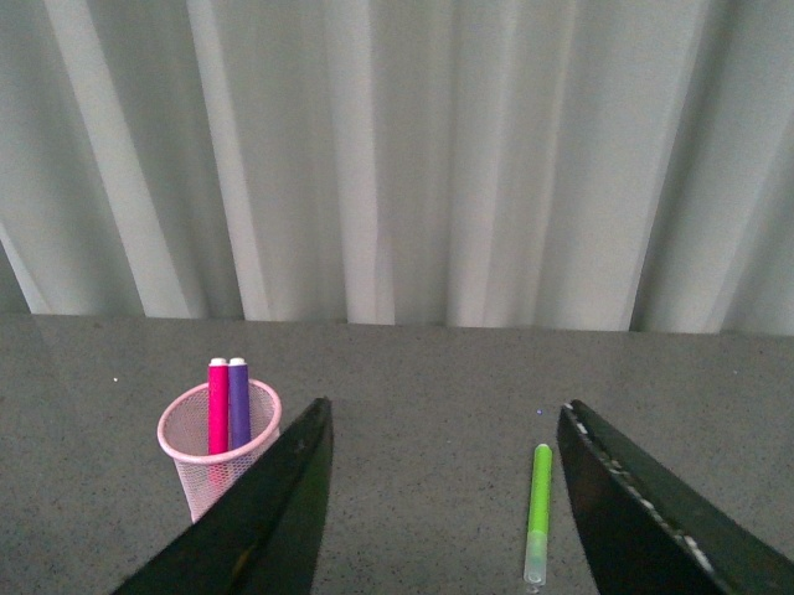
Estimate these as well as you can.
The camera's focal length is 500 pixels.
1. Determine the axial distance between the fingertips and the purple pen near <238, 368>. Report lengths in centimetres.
23.2cm from the fingertips.
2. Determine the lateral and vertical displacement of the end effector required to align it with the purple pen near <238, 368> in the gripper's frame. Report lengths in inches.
You'd move 5.2in to the left and 6.6in down.
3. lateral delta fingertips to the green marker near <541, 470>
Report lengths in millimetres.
My estimate is 116mm to the right.
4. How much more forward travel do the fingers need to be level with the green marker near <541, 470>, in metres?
Approx. 0.222m.
